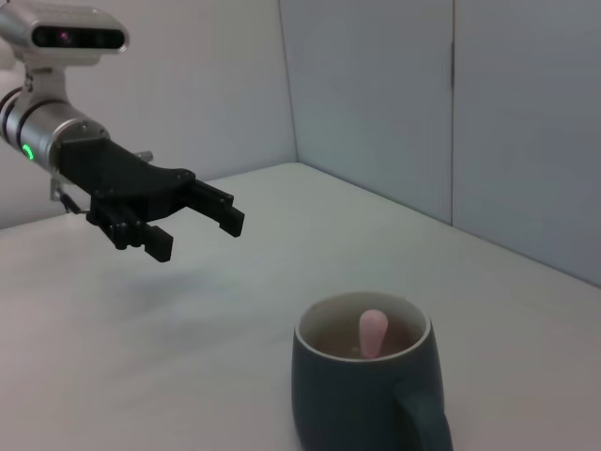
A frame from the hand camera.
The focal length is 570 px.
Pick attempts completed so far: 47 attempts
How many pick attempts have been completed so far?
So far, 47 pick attempts have been completed.
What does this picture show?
A robot arm with a black gripper reaches in from the left above a white surface, with a dark mug holding a pink-tipped object in front and pale panels behind.
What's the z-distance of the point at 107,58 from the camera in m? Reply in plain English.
Looks like 0.820 m.
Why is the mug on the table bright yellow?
It isn't yellow; it's a dark blue-grey.
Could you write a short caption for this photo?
A robot gripper hovers over a white table near a dark mug with a pink object inside.
